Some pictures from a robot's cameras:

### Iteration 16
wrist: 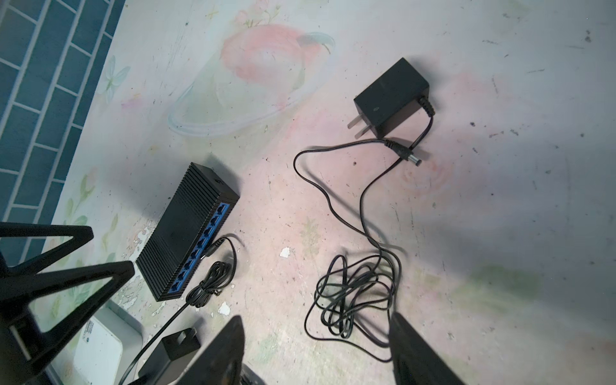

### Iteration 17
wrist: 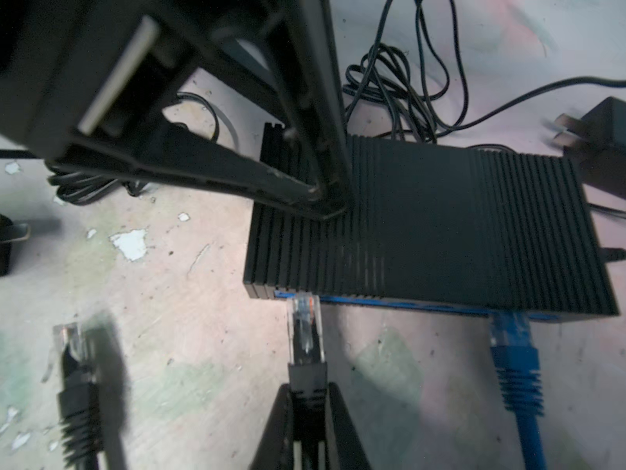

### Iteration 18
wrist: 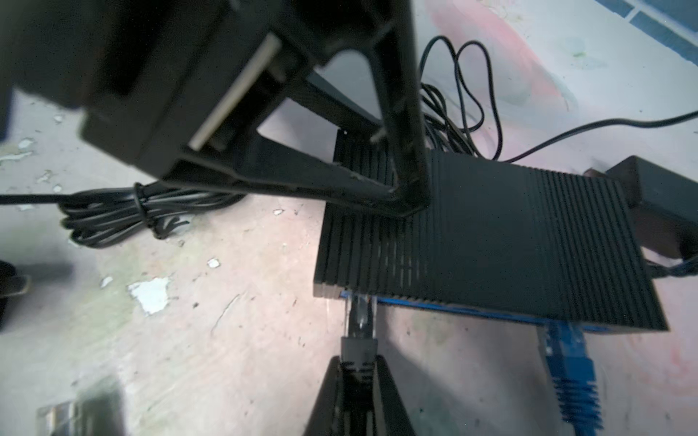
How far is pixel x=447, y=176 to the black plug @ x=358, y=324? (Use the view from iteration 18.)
0.074 metres

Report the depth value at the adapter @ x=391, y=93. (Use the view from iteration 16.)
0.174 metres

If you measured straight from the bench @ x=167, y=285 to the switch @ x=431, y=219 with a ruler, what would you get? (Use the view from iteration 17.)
0.115 metres

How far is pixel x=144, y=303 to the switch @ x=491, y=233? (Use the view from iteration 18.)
0.147 metres

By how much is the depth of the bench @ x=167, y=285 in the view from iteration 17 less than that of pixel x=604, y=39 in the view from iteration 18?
0.133 metres

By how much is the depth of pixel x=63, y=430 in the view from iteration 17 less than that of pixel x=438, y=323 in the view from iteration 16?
0.076 metres

